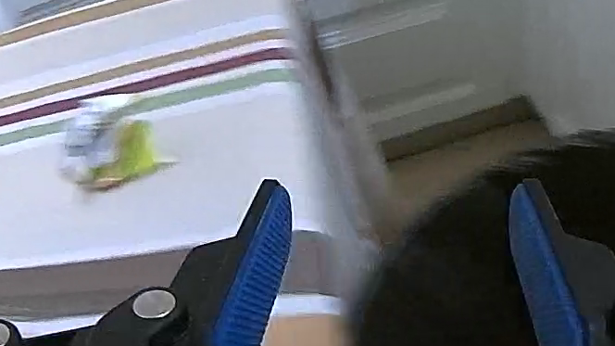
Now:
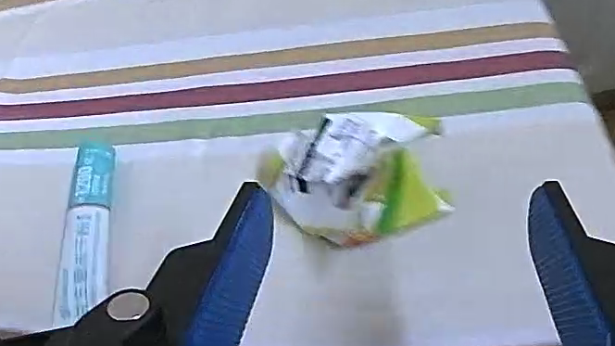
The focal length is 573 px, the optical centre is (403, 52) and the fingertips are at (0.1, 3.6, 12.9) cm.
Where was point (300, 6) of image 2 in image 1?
[114, 42]
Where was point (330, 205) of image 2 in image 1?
[87, 162]
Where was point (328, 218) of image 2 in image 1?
[86, 170]
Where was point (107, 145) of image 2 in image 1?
out of view
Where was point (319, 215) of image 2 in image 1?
[81, 169]
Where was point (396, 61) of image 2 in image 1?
[170, 69]
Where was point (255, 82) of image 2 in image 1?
[76, 96]
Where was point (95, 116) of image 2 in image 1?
out of view
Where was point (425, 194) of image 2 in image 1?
[148, 151]
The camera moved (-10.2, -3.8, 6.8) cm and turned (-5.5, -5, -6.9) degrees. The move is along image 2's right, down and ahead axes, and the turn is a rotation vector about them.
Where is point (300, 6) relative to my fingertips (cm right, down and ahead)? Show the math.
In image 1: (114, 42)
Lens distortion: too large to triangulate
Estimated depth ≈ 28.6 cm
Right of the camera = (x - centre x) · depth / focal length = (300 - 403) · 28.6 / 573 = -5.1 cm
Down from the camera = (y - centre y) · depth / focal length = (6 - 52) · 28.6 / 573 = -2.3 cm
Offset = (right, down, depth) - fingertips = (-5.1, -2.3, 28.6) - (0.1, 3.6, 12.9) = (-5.2, -5.9, 15.7) cm
Between the fingers? no
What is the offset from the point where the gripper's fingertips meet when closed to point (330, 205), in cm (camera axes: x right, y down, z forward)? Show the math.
In image 1: (87, 162)
Lens distortion: too large to triangulate
Estimated depth ≈ 17.5 cm
Right of the camera = (x - centre x) · depth / focal length = (330 - 403) · 17.5 / 573 = -2.2 cm
Down from the camera = (y - centre y) · depth / focal length = (205 - 52) · 17.5 / 573 = 4.7 cm
Offset = (right, down, depth) - fingertips = (-2.2, 4.7, 17.5) - (0.1, 3.6, 12.9) = (-2.3, 1.1, 4.6) cm
Between the fingers? no
